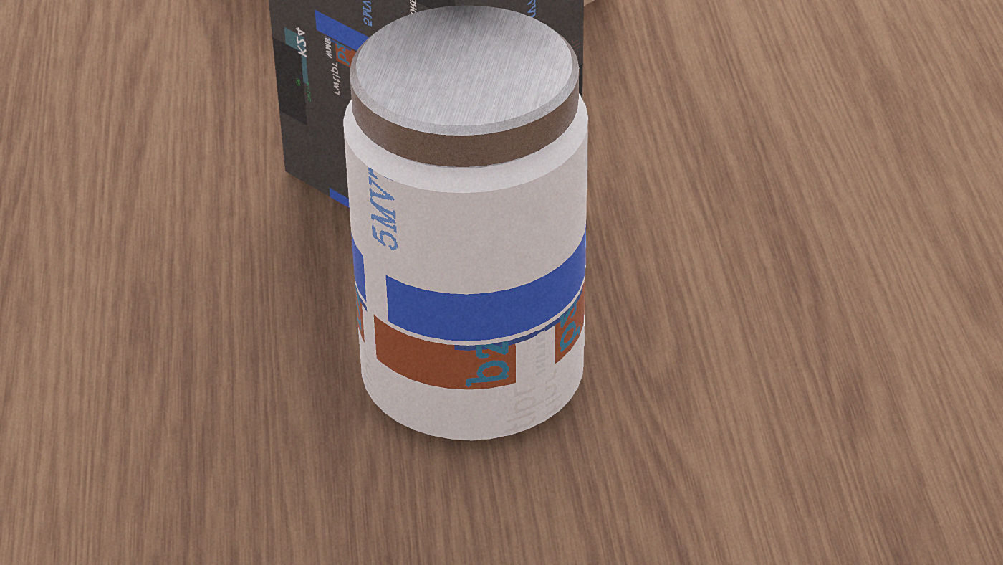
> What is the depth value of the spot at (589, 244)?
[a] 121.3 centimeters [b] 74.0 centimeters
[b] 74.0 centimeters
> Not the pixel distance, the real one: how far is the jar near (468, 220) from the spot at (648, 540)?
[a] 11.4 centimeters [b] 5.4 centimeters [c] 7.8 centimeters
[a] 11.4 centimeters
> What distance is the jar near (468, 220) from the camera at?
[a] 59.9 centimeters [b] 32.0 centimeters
[a] 59.9 centimeters
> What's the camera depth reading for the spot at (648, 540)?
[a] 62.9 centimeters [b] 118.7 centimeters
[a] 62.9 centimeters
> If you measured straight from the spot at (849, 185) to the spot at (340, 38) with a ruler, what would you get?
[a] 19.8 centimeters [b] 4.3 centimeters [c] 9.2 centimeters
[a] 19.8 centimeters
